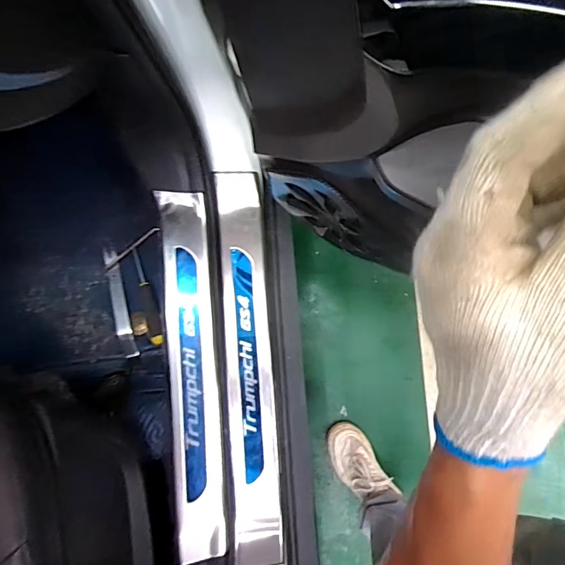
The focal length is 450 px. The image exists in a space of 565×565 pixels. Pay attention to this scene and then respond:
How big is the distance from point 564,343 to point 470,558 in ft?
0.38

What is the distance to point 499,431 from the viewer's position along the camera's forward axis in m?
0.17

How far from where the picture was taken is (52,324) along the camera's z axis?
2.644ft

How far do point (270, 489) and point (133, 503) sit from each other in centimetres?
20.8

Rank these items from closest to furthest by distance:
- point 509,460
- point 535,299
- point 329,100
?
point 535,299, point 509,460, point 329,100

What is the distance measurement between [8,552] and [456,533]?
17.40 inches

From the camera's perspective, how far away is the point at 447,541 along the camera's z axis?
0.660 ft

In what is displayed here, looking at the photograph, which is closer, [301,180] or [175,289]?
[301,180]

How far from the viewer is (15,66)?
0.40 meters

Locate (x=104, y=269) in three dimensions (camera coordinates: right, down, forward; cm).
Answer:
(-31.0, -2.2, 82.6)

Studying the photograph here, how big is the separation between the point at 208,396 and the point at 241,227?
0.28m

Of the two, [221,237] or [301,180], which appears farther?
[221,237]

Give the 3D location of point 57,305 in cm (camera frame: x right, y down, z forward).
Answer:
(-38.1, 4.1, 80.8)

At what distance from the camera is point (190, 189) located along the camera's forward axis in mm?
738

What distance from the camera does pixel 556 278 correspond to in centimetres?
15.2

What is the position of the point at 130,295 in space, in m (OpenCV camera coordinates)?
(-0.264, 0.024, 0.816)

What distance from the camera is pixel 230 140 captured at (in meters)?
0.74

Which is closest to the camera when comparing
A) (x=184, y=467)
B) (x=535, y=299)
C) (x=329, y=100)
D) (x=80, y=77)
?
(x=535, y=299)

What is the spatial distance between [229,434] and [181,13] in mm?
593

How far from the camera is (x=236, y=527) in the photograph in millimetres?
690

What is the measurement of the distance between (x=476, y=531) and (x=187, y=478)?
1.828 ft

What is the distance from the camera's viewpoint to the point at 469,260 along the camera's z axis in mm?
162

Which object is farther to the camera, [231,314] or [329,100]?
[231,314]
